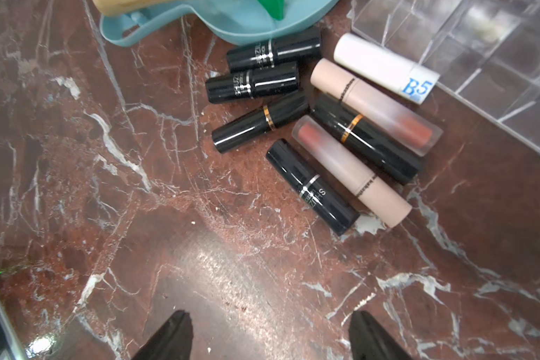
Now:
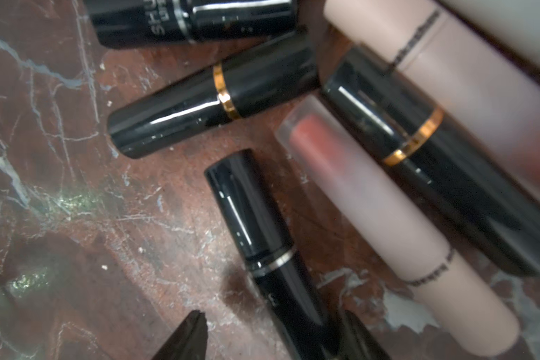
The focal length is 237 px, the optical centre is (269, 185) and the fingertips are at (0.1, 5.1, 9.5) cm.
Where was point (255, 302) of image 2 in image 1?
[283, 230]
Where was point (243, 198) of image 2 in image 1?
[286, 159]
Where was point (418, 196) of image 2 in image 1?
[357, 153]
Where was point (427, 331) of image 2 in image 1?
[378, 233]
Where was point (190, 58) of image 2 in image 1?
[248, 106]
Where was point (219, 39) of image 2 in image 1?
[264, 96]
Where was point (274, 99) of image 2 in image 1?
[290, 119]
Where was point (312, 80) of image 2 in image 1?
[306, 109]
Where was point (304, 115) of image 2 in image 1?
[304, 123]
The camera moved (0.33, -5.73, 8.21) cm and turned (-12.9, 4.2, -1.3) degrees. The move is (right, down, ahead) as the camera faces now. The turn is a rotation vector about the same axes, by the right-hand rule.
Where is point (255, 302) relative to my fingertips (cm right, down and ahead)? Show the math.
Match in image 1: (283, 230)
Lens distortion: small
Corrected for the turn = (283, 230) rotated by (12.9, -4.2, 1.3) degrees = (265, 176)
Parallax in y = 176 - 302 = -126 px
Pixels from centre = 176 - 185 = -9 px
Depth = (focal length · move down - pixels from centre · move ahead) / parallax = (237 · (-5.73) - (-9) · 8.21) / (-126) = (-1358.01 - (-73.89)) / (-126) = -1284.12 / (-126) = 10.2 cm
Right of the camera ≈ -0.6 cm
Down from the camera ≈ 4.7 cm
Offset = (right, down, depth) - fingertips = (-0.6, 4.7, 10.2) - (0.1, 5.1, 9.5) = (-0.7, -0.4, 0.7) cm
Between the fingers? maybe
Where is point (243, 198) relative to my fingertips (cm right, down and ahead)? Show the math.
Match in image 1: (286, 159)
Lens distortion: small
Corrected for the turn = (286, 159) rotated by (12.9, -4.2, 1.3) degrees = (270, 103)
Parallax in y = 103 - 198 = -95 px
Pixels from centre = 103 - 185 = -82 px
Depth = (focal length · move down - pixels from centre · move ahead) / parallax = (237 · (-5.73) - (-82) · 8.21) / (-95) = (-1358.01 - (-673.22)) / (-95) = -684.79 / (-95) = 7.2 cm
Right of the camera = (x - centre x) · depth / focal length = (243 - 269) · 7.2 / 237 = -0.8 cm
Down from the camera = (y - centre y) · depth / focal length = (198 - 185) · 7.2 / 237 = 0.4 cm
Offset = (right, down, depth) - fingertips = (-0.8, 0.4, 7.2) - (0.1, 5.1, 9.5) = (-0.9, -4.7, -2.3) cm
Between the fingers? no
